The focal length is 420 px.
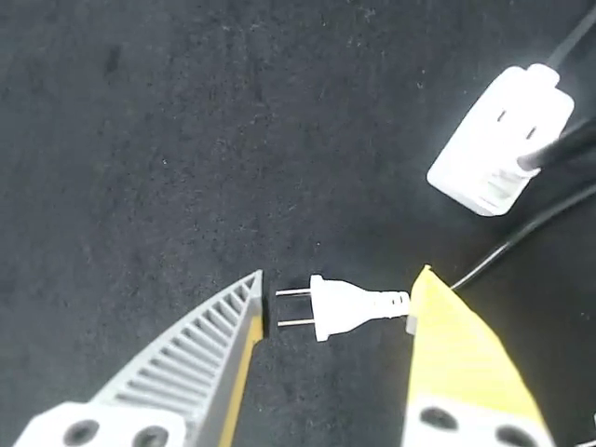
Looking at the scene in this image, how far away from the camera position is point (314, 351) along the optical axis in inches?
6.89

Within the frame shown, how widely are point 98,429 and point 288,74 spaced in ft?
0.481

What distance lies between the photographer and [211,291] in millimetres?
180

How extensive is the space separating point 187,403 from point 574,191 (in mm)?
163

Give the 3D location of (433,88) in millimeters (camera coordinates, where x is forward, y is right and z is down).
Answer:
(172, 59, -53)

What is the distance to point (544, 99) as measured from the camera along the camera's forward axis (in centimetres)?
15.1

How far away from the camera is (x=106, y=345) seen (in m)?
0.185

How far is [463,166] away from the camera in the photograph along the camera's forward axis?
155 mm

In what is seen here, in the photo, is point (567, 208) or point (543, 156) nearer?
point (543, 156)

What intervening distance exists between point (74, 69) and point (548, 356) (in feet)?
0.758

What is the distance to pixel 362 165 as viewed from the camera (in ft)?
0.571

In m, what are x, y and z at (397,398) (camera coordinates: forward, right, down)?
(0.171, 0.044, 0.072)

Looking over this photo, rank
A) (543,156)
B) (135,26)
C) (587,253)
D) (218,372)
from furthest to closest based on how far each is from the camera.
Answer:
(135,26), (587,253), (543,156), (218,372)

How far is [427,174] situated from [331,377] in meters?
0.091

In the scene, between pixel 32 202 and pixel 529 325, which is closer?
pixel 529 325

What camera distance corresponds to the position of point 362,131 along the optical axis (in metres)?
0.174

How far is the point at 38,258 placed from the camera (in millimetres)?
189

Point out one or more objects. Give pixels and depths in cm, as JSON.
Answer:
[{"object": "white two-prong plug", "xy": [344, 308], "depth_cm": 16.2}, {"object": "white outlet socket", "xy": [502, 140], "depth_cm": 15.2}]
